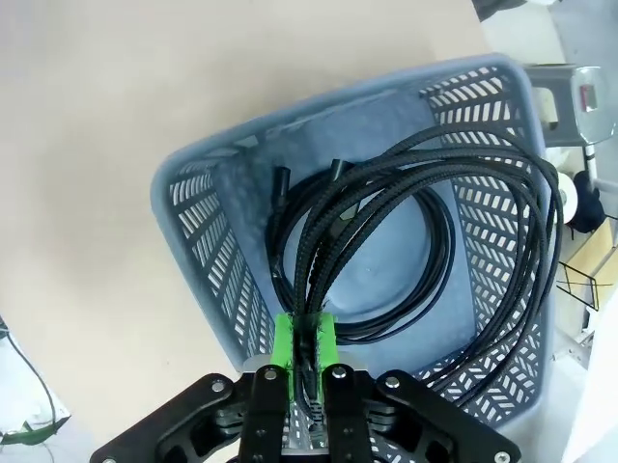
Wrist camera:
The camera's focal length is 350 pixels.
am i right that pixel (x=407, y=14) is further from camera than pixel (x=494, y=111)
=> yes
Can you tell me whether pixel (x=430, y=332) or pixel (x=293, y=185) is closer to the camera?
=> pixel (x=293, y=185)
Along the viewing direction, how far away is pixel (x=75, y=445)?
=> roughly 0.574 metres
